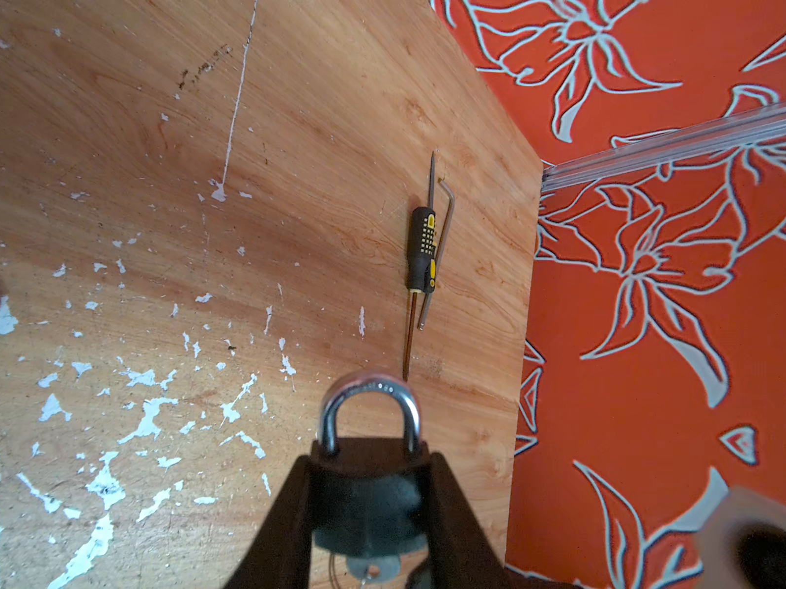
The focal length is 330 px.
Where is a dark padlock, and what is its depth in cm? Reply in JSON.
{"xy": [370, 522], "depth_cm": 8.1}
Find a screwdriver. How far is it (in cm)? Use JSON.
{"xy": [422, 264], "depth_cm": 38.5}
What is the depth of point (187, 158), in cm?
24.5
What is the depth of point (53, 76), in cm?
19.8
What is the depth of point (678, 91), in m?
0.507
